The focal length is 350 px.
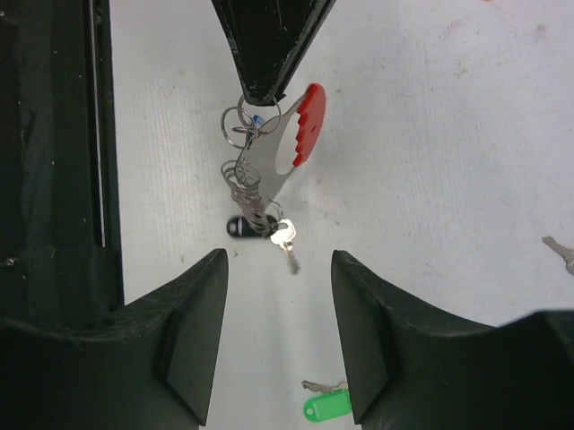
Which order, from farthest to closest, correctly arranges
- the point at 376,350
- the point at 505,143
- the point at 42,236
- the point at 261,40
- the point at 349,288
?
the point at 505,143
the point at 42,236
the point at 261,40
the point at 349,288
the point at 376,350

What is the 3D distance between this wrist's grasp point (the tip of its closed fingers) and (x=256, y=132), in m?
0.071

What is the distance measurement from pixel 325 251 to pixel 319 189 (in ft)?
0.196

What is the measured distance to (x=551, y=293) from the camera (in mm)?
341

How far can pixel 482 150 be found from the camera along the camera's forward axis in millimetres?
351

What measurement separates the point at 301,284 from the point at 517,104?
0.285 meters

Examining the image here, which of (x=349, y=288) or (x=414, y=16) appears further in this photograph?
(x=414, y=16)

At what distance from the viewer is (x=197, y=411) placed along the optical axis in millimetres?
97

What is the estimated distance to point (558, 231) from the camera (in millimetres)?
347

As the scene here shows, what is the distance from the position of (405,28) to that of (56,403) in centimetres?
41.1

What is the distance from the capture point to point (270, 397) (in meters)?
0.324

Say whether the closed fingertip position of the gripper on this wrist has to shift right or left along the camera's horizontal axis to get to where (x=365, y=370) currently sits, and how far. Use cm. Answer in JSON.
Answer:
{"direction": "right", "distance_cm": 2.3}

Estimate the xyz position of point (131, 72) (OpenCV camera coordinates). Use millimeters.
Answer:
(-152, -140, 346)

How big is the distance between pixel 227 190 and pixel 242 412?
20.7 cm

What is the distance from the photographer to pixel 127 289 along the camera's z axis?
0.328 meters

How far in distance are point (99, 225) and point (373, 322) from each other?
322 mm

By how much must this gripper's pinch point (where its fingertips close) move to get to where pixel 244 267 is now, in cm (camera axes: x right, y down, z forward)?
(-3.5, 3.2, 18.4)

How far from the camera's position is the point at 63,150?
13.29 inches

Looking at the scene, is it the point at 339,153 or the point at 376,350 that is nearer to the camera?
the point at 376,350

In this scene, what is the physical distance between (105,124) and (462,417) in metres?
0.374

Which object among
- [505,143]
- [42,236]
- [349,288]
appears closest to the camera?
[349,288]

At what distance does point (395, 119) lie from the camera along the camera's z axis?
0.351 metres

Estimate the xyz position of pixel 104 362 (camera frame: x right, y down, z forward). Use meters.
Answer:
(-0.025, 0.020, 0.048)

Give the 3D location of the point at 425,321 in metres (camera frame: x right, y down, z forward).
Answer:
(0.029, 0.022, 0.073)

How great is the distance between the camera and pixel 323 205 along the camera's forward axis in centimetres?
34.1

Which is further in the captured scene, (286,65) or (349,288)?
(286,65)

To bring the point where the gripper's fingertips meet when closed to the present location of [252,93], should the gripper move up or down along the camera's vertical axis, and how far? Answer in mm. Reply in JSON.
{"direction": "up", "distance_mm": 76}
